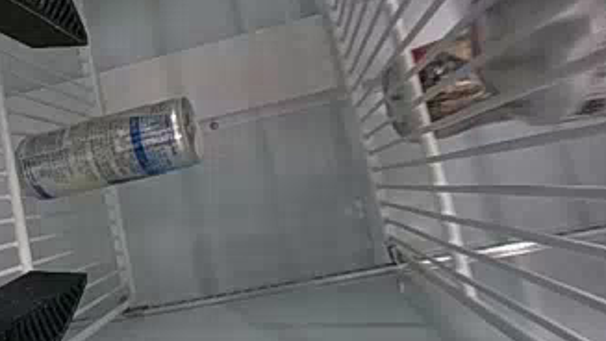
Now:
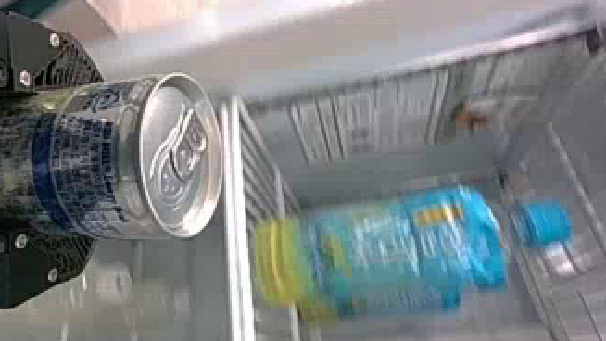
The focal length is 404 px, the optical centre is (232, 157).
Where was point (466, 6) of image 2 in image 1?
out of view
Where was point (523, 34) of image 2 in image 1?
out of view
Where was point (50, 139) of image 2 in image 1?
moved
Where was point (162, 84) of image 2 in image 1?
moved
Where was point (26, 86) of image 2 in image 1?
moved
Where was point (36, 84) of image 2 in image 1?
moved
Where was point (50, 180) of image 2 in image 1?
moved
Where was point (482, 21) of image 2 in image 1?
out of view
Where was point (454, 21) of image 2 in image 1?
out of view
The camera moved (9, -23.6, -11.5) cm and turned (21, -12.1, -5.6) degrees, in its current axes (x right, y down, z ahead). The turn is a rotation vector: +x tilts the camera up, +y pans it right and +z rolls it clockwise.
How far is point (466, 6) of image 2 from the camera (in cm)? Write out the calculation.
Match in image 1: out of view, so can't triangulate
Depth ≈ 28.9 cm
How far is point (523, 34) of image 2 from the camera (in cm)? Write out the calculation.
Match in image 1: out of view, so can't triangulate
Depth ≈ 31.3 cm
